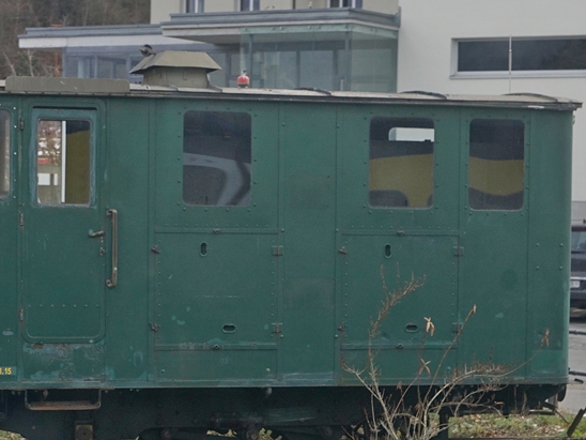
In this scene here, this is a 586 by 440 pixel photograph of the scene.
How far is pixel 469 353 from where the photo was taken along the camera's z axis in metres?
10.1

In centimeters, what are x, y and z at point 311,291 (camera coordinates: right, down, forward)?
(15, 57, 973)

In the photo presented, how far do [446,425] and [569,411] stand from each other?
3.91 meters

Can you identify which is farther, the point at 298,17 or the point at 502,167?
the point at 298,17

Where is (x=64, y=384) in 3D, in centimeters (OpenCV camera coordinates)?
(-173, 125, 922)

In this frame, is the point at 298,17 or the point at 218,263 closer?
the point at 218,263

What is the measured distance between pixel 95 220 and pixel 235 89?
1.50m

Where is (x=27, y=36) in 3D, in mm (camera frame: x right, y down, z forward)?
(-9367, -6443, 42851)

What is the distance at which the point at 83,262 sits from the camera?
9.24 meters

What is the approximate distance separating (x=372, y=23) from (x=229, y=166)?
2391cm

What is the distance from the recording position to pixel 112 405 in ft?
31.6

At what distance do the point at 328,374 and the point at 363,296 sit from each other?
68 cm

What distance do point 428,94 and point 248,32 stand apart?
2495 cm

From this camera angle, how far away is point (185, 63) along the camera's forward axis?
9.70 m

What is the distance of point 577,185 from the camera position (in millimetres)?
30121

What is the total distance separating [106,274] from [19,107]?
142 centimetres

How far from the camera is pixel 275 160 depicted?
965 cm

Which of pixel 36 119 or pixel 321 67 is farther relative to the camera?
pixel 321 67

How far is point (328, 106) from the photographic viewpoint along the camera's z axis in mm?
9745

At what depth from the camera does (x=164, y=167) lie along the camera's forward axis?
9.40 metres

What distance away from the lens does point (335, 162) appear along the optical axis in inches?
385
